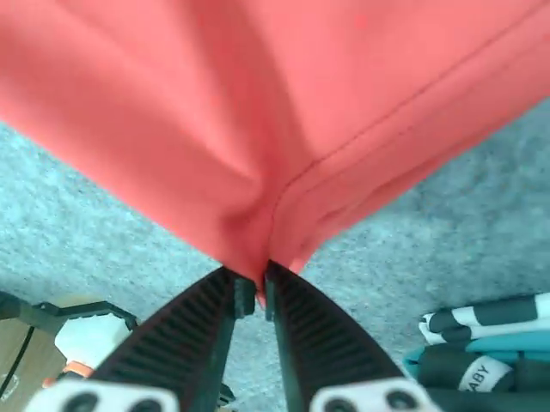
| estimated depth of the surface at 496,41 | 3.4 inches. |
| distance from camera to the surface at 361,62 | 3.8 inches. |
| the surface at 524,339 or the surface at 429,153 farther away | The surface at 524,339. |
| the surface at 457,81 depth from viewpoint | 3.7 inches. |
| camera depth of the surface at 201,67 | 4.2 inches. |
